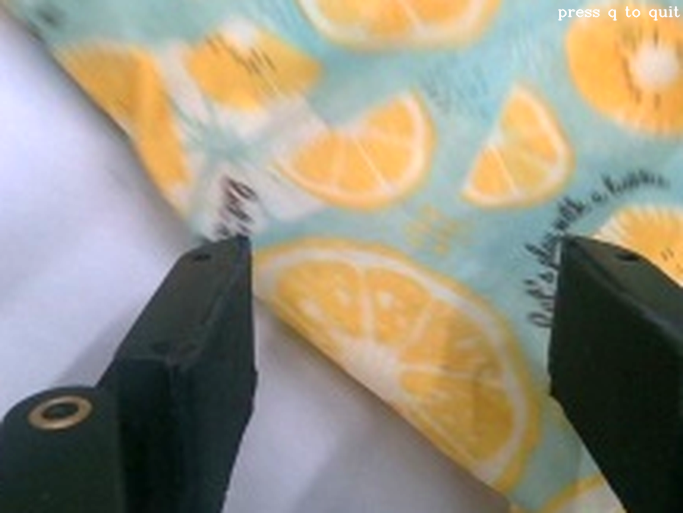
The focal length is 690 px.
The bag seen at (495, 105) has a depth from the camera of 5.2 inches.
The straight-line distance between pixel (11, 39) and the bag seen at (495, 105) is 3.9 inches.
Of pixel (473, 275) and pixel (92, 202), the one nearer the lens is pixel (473, 275).
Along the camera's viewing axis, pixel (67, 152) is 5.1 inches out.
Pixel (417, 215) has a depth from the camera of 4.4 inches.
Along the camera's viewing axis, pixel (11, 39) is 5.4 inches out.
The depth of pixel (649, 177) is 5.0 inches.
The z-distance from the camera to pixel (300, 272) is 4.0 inches.
